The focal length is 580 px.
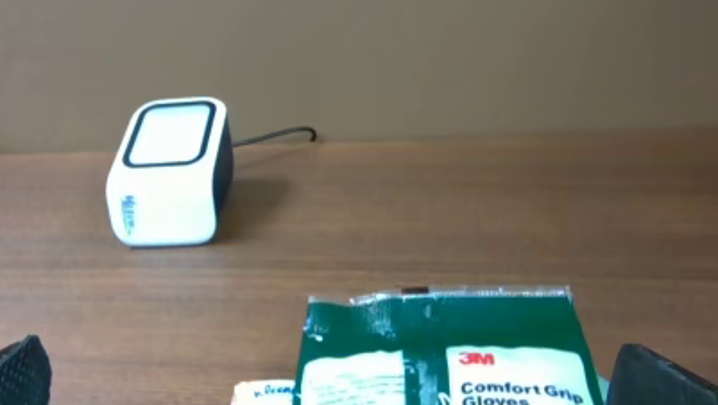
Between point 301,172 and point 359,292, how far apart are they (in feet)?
0.642

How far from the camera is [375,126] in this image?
0.629 metres

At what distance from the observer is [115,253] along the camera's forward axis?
470 millimetres

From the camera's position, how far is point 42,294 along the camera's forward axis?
0.428 m

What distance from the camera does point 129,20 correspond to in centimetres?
58.8

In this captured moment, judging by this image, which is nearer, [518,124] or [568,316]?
[568,316]

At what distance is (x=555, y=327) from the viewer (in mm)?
284

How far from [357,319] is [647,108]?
44.0 cm

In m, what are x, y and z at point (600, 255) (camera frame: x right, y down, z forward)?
(0.170, 0.037, 0.423)

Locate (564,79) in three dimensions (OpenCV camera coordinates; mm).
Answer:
(206, -124, 586)

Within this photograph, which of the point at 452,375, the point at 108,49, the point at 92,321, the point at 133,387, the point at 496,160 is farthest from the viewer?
the point at 108,49

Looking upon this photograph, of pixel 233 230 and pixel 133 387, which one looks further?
pixel 233 230

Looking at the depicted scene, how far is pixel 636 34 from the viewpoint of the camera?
0.558 metres

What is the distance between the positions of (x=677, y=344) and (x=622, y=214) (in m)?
0.142

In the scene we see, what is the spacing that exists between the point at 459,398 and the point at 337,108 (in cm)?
41.7

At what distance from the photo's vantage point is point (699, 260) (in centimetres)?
41.1

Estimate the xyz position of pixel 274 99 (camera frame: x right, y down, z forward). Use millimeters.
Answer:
(-92, -112, 622)

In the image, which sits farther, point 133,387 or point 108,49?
point 108,49

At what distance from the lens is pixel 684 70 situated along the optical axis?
1.874 ft

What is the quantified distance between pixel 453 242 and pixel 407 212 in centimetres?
5.7

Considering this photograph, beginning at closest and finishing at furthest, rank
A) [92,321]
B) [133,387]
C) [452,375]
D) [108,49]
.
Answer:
1. [452,375]
2. [133,387]
3. [92,321]
4. [108,49]

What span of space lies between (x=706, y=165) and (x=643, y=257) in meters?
0.169

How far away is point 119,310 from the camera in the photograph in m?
0.408
